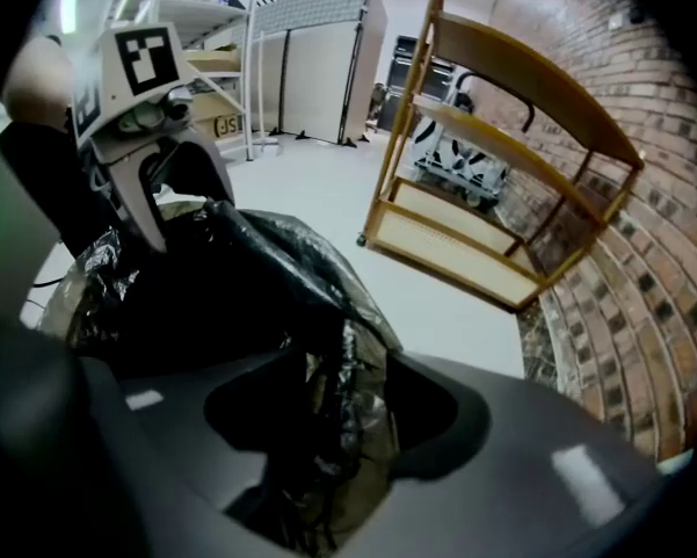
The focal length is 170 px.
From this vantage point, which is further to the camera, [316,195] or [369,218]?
[316,195]

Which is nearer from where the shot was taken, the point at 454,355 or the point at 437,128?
the point at 454,355

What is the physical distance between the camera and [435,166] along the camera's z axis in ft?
3.222

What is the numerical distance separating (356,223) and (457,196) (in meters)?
1.117

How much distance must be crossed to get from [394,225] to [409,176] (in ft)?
3.540

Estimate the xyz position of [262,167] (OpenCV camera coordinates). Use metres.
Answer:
(-0.561, -0.720, 0.939)

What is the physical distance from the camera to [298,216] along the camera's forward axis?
2.170 ft

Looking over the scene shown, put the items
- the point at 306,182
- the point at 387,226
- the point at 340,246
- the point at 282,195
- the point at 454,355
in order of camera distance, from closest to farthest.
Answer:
1. the point at 454,355
2. the point at 387,226
3. the point at 340,246
4. the point at 282,195
5. the point at 306,182

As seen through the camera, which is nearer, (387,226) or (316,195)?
(387,226)

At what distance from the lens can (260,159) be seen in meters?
1.035

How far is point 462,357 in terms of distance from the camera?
0.412 meters

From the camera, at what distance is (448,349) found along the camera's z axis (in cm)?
42.1

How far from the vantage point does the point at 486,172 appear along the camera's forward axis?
0.869 m

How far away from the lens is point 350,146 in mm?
1637

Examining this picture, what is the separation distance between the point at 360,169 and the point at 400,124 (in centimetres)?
93.6

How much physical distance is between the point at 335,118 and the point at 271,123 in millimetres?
919

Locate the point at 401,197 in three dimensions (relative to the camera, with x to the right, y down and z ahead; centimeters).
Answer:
(23.0, -34.4, 68.3)

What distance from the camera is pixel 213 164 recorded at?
131 mm

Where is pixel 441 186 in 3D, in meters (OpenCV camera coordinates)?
(0.776, -0.758, 1.240)

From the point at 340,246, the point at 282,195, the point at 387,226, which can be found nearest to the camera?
the point at 387,226

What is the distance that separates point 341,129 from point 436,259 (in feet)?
5.898

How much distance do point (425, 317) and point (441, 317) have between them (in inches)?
2.26

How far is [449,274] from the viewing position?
532 mm
